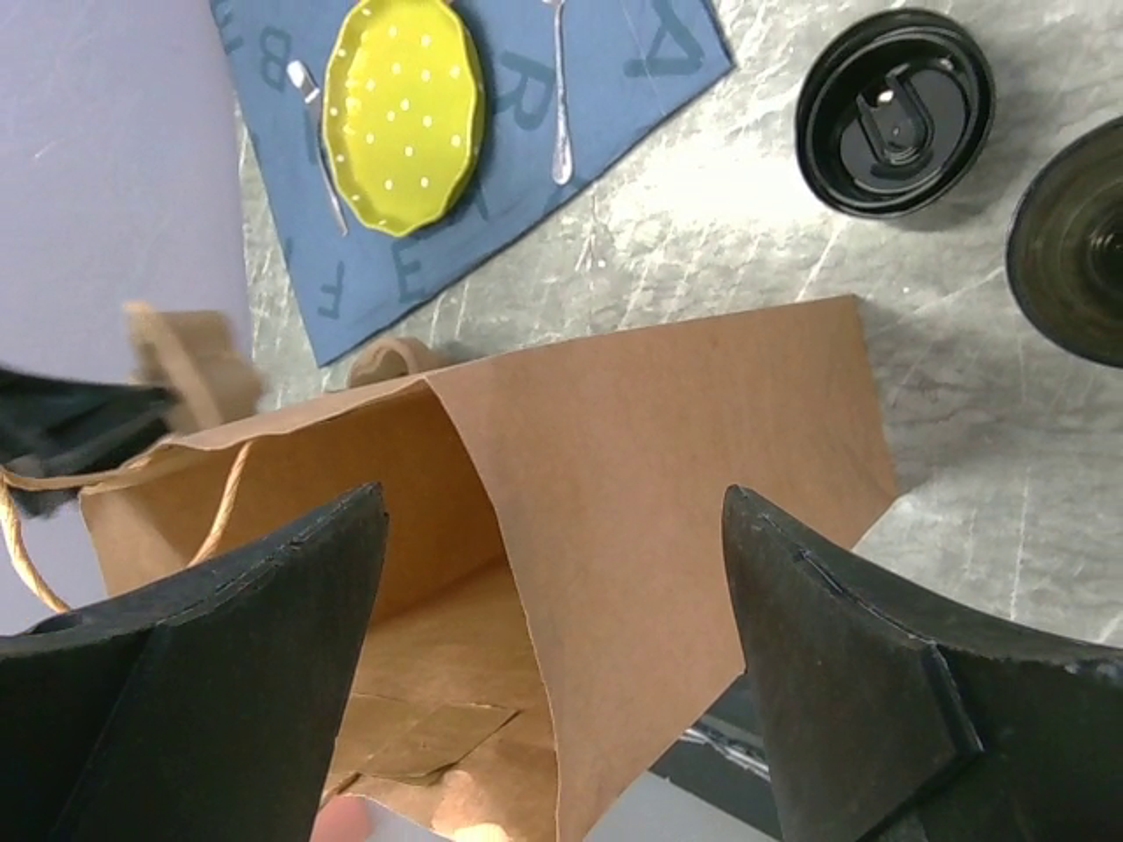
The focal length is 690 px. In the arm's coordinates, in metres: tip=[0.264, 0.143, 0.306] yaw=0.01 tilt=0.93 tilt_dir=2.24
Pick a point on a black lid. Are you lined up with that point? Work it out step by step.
Black lid: pixel (895, 109)
Where the gripper would land if lowered straight down: (916, 373)
Gap right in the image ≈ -0.013 m
Gap up in the image ≈ 0.131 m
Image right, in the arm's axes = (cos(yaw), sin(yaw)) = (cos(0.01), sin(0.01)) = (1.000, 0.010)
Image up, in the arm's axes = (-sin(yaw), cos(yaw)) = (-0.010, 1.000)
Move = gap right * image right + gap up * image up = -0.013 * (1.000, 0.010) + 0.131 * (-0.010, 1.000) = (-0.014, 0.131) m
Target = tip + move = (0.264, 0.143) + (-0.014, 0.131) = (0.250, 0.274) m
Distance to move = sqrt((-0.014)^2 + 0.131^2) = 0.132 m
Lined up (within 0.02 m)? 0.132 >= 0.02, so no
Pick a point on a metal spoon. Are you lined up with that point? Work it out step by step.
Metal spoon: pixel (564, 148)
Where the gripper would land if lowered straight down: (916, 373)
Gap right in the image ≈ -0.241 m
Gap up in the image ≈ 0.143 m
Image right, in the arm's axes = (cos(yaw), sin(yaw)) = (cos(0.01), sin(0.01)) = (1.000, 0.010)
Image up, in the arm's axes = (-sin(yaw), cos(yaw)) = (-0.010, 1.000)
Move = gap right * image right + gap up * image up = -0.241 * (1.000, 0.010) + 0.143 * (-0.010, 1.000) = (-0.242, 0.141) m
Target = tip + move = (0.264, 0.143) + (-0.242, 0.141) = (0.022, 0.284) m
Distance to move = sqrt((-0.242)^2 + 0.141^2) = 0.280 m
Lined up (within 0.02 m)? 0.280 >= 0.02, so no
